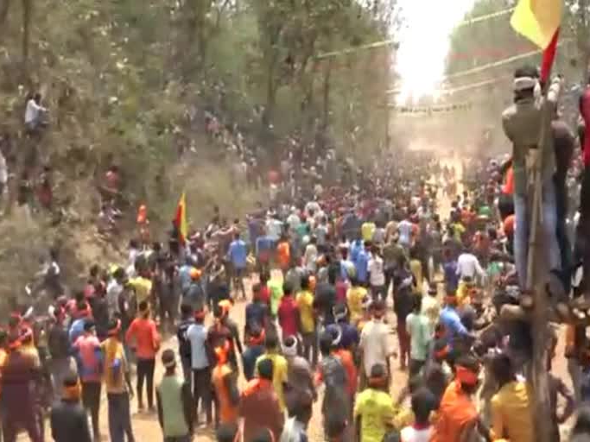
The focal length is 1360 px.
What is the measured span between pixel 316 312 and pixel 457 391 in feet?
23.4

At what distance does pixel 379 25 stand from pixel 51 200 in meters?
29.1

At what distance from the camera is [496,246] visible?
18.4m

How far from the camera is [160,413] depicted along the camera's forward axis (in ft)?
38.7

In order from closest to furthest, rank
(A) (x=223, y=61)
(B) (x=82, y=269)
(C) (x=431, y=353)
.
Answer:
(C) (x=431, y=353) < (B) (x=82, y=269) < (A) (x=223, y=61)

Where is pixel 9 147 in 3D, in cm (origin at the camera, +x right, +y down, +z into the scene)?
(-505, -130, 2389)

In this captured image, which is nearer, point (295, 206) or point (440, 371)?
point (440, 371)

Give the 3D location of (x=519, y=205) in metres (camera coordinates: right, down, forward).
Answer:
(1.01, -0.07, 6.12)

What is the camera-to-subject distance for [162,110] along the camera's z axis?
3289 cm

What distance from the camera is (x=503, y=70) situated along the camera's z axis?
79.3 meters

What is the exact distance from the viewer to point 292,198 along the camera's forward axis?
123 feet

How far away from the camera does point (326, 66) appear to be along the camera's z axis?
4894cm

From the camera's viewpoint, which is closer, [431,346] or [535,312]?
[535,312]

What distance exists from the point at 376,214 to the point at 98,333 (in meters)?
13.0

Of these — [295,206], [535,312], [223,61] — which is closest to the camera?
[535,312]

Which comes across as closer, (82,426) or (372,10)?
(82,426)

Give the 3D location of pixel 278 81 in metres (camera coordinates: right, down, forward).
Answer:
(-0.57, -4.80, 46.65)

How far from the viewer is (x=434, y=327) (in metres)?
13.9

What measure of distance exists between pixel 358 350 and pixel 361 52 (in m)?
39.4

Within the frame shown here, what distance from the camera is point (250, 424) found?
34.3ft

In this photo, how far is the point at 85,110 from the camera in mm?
27618

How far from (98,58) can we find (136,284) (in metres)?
14.2

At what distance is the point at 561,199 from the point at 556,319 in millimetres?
1003
